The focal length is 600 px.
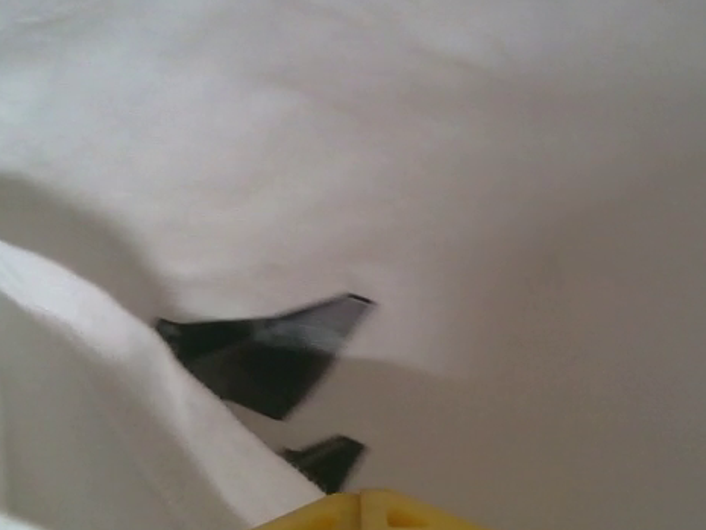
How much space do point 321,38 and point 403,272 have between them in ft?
0.21

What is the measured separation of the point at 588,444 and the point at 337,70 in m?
0.10

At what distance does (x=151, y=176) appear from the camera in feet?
0.52

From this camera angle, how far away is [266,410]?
13.6 cm

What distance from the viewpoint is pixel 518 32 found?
140 mm

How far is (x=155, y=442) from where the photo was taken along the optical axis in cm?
13.9

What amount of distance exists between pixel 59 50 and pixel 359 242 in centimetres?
11.1

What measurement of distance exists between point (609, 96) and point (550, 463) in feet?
0.26

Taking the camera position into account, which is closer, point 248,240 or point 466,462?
point 466,462

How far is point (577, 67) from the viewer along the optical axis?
0.442ft

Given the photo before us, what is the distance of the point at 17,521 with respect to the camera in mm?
148

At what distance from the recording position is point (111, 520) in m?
0.14

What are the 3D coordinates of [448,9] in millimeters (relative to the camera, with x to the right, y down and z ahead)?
(23, -60, 146)

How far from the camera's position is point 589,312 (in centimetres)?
12.3

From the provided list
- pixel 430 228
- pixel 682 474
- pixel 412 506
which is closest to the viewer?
pixel 412 506

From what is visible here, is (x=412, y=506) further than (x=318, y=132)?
No

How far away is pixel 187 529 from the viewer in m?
0.13

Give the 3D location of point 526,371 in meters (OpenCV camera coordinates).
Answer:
(0.036, 0.022, 0.123)

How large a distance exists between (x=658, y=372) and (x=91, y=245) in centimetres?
13.9

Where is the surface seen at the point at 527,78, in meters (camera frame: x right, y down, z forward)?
(0.039, -0.042, 0.137)

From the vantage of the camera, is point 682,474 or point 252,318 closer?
point 682,474

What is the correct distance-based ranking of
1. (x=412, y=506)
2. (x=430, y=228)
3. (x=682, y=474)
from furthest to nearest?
(x=430, y=228) > (x=682, y=474) > (x=412, y=506)

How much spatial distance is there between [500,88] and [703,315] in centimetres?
6.5
